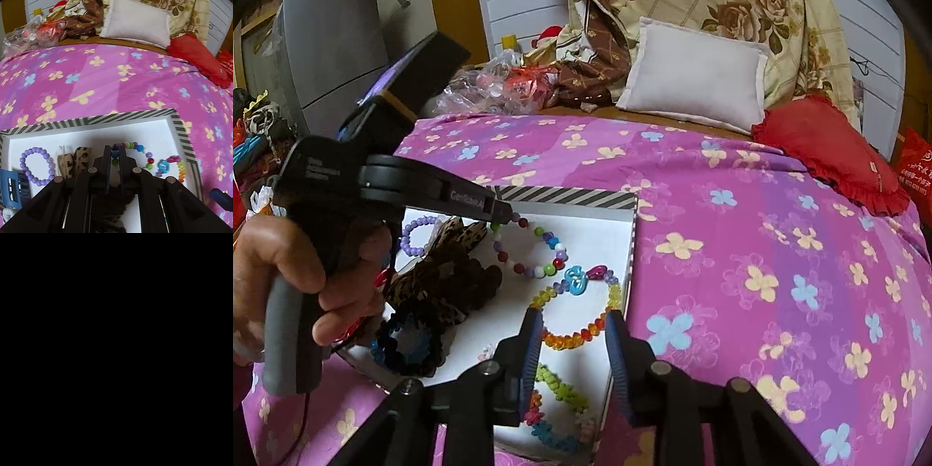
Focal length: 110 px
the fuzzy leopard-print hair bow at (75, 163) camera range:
128 mm.
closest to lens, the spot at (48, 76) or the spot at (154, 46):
The spot at (48, 76).
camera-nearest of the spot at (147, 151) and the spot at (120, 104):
The spot at (147, 151).
